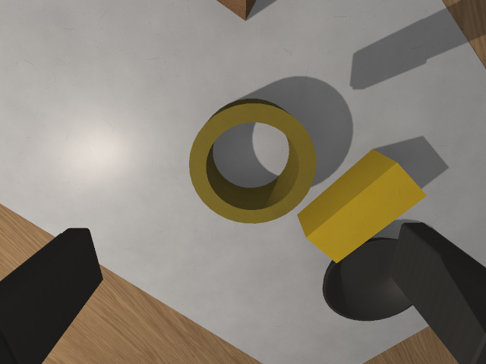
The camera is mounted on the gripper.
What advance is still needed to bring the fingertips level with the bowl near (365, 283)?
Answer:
The bowl near (365, 283): 0.166 m.
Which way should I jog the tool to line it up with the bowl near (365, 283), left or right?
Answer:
Hmm, right.
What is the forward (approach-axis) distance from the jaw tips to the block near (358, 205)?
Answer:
0.123 m in the pointing direction.
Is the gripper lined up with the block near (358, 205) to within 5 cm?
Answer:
no
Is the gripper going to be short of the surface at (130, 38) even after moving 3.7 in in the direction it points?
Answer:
yes
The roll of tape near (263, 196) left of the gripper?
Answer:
no
